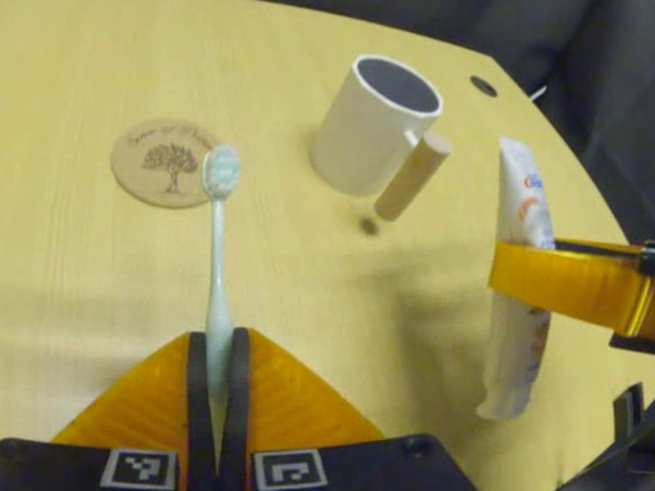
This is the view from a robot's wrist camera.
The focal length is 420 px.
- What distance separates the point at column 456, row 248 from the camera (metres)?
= 0.43
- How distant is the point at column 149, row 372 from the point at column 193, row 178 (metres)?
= 0.26
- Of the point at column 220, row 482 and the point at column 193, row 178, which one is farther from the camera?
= point at column 193, row 178
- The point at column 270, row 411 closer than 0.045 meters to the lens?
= no
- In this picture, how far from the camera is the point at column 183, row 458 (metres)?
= 0.08
